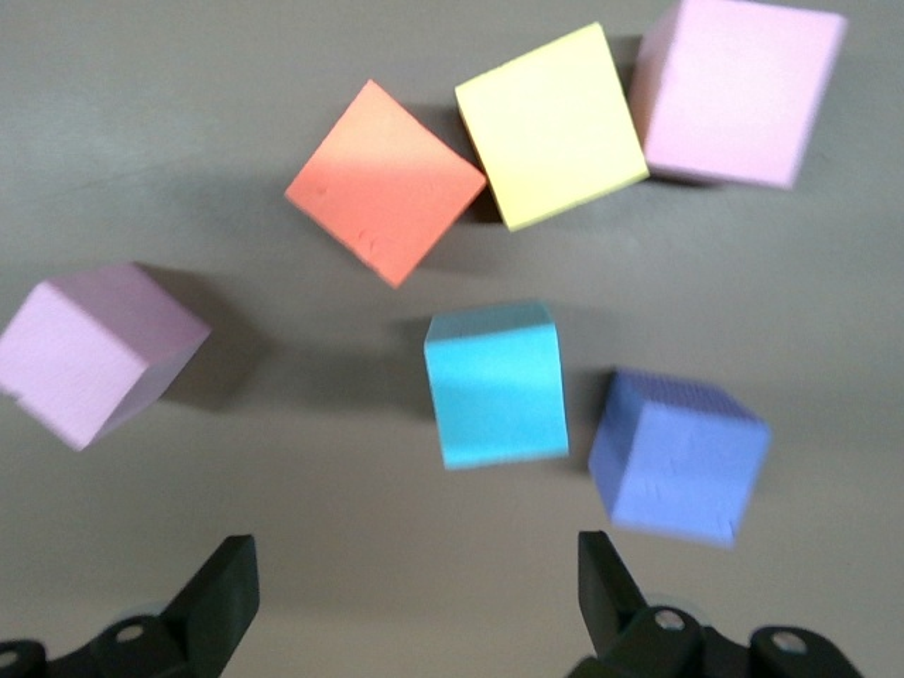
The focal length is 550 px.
Assuming grippers parked at each side edge of the image and the closer one picks things up, will the right gripper pick up the pink block seen at (95, 345)?

no

Quick one, camera's view: which side of the yellow block seen at (547, 119) is closer to the gripper, left or right?

left

Suppose the robot picks up the pink block seen at (95, 345), then the orange block seen at (382, 184). Which way does its hand move between the picks, left or right?

right

Coming at the yellow block seen at (547, 119) from the same side as the orange block seen at (382, 184): is that the right or left in the camera image?

left

